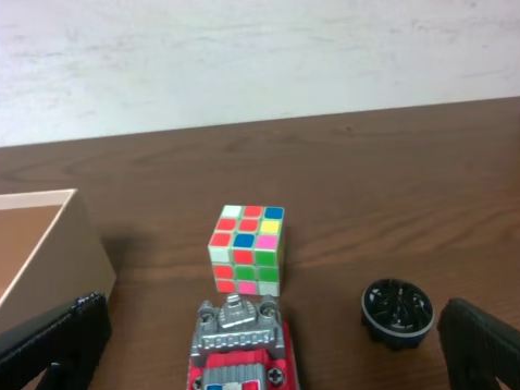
Getting the fingertips onto the toy at (243, 357) requires moving 15 mm to the left, 86 mm down and 63 mm forward.
From the hand's current position, the puzzle cube is to the left.
The approach depth from the fingertips to the puzzle cube is about 160 mm.
